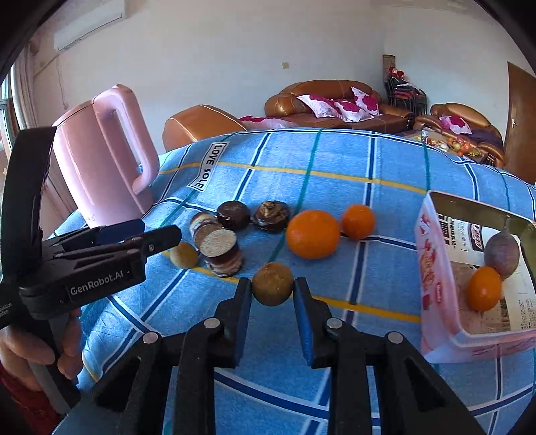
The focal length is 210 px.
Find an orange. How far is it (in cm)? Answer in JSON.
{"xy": [313, 231], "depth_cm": 16.4}
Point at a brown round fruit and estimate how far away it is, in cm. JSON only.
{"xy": [272, 283], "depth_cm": 11.0}
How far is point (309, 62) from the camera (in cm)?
203.0
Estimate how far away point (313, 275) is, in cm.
16.7
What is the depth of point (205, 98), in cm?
176.6
